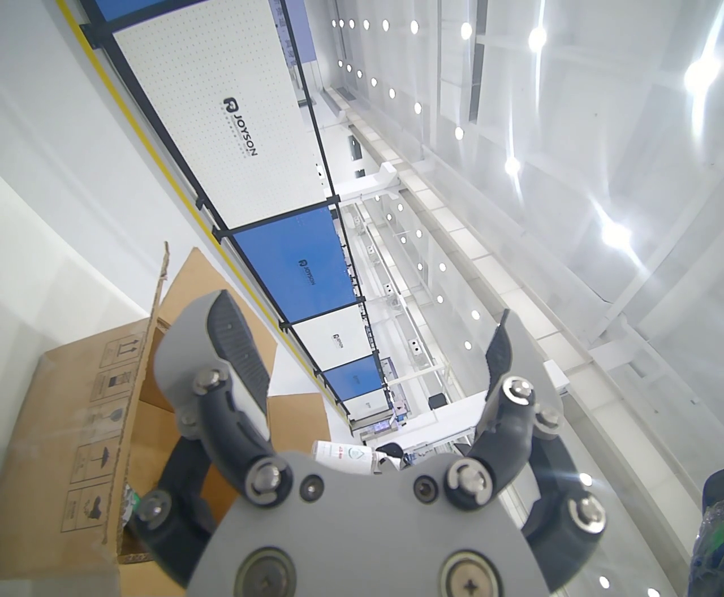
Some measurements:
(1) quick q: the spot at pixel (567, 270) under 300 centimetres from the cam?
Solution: No
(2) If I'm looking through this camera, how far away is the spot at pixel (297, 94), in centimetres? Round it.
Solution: 194 centimetres
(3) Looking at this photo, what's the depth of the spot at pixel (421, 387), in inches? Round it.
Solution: 262 inches
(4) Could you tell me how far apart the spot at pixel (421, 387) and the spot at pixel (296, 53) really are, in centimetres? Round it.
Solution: 651 centimetres
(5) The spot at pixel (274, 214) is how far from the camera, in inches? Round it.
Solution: 96 inches
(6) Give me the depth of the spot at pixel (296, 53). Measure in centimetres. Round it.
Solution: 175 centimetres
